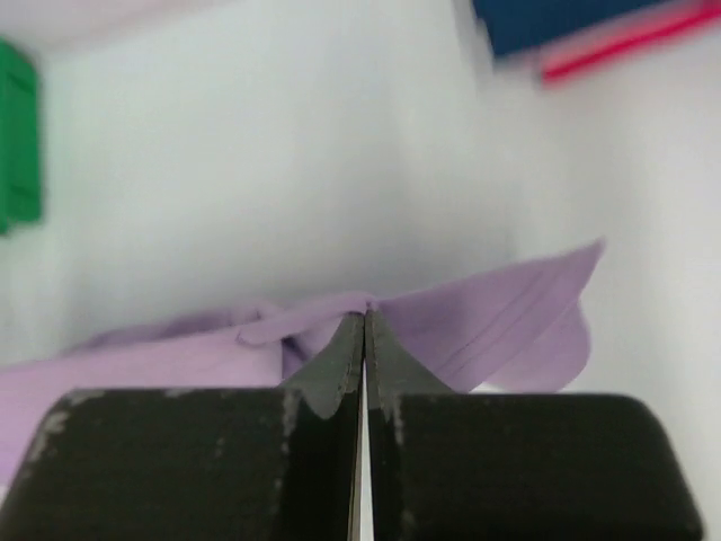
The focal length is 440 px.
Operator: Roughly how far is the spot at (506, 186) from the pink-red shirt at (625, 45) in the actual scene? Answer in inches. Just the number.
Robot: 6.1
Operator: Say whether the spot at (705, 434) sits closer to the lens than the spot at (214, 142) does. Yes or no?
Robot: Yes
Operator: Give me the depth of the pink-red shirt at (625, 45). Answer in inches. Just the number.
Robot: 15.0
